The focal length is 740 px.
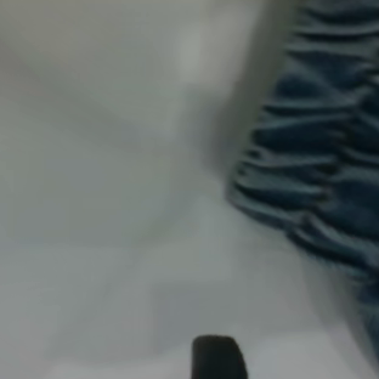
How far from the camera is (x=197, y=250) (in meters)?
0.168

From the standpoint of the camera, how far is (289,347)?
18.5 centimetres

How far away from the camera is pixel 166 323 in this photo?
172 millimetres

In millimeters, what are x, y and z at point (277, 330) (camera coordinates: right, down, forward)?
(21, 35, 182)

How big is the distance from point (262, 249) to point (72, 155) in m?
0.050

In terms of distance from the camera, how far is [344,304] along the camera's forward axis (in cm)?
18.5

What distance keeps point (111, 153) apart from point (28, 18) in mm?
32

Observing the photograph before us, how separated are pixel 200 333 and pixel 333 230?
41 millimetres

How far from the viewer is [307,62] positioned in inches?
5.77

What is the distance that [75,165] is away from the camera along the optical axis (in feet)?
0.504

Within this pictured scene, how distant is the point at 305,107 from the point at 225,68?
1.9 centimetres

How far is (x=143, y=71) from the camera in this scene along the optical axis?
0.496ft

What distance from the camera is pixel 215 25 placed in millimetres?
153

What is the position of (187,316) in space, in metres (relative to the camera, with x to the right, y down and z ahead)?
(0.000, 0.030, 0.173)

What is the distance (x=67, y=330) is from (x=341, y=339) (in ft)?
0.228

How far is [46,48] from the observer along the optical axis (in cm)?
14.4

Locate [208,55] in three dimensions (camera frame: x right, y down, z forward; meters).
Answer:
(0.004, -0.027, 0.154)

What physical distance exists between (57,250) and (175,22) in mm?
54
